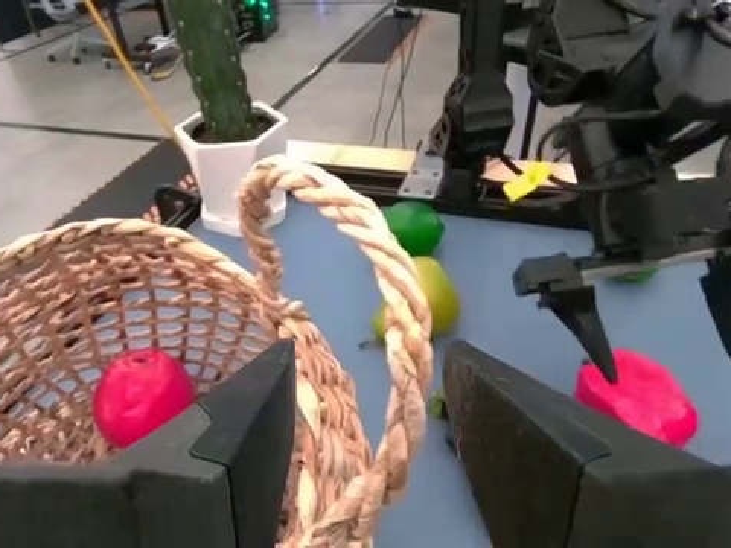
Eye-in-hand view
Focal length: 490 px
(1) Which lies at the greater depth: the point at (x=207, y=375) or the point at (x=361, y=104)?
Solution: point at (x=361, y=104)
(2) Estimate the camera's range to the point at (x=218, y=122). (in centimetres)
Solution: 60.4
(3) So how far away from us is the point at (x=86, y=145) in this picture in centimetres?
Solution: 293.9
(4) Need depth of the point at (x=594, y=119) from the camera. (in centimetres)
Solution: 36.5
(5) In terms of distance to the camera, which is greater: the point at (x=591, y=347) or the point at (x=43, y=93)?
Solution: point at (x=43, y=93)
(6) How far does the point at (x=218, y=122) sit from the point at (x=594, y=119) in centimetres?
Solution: 42.8
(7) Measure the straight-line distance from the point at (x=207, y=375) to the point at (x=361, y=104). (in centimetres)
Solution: 304.8
